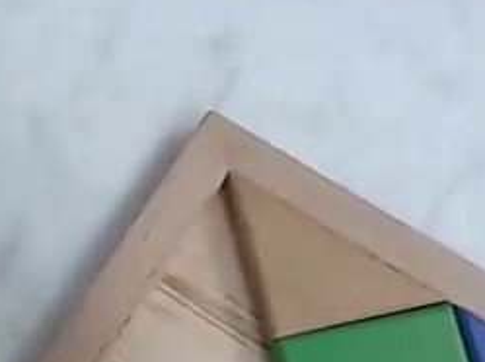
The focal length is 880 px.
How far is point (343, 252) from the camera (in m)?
0.166
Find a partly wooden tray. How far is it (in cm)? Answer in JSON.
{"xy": [166, 331], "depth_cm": 16.7}
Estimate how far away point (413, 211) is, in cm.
17.6
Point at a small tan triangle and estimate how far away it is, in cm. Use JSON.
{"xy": [314, 279], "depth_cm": 16.5}
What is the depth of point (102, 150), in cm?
17.6
